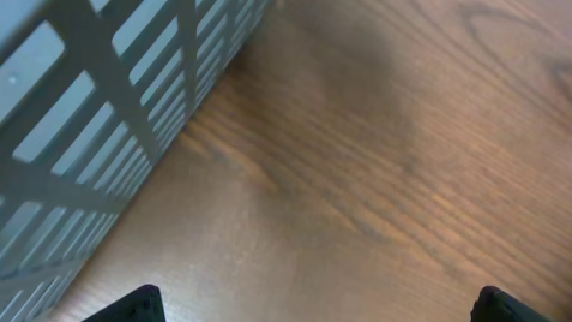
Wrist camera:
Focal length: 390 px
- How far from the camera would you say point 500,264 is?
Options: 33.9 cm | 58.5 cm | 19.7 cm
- 33.9 cm
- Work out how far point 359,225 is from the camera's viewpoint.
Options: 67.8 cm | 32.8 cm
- 32.8 cm
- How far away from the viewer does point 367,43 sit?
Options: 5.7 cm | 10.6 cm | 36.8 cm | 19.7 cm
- 36.8 cm
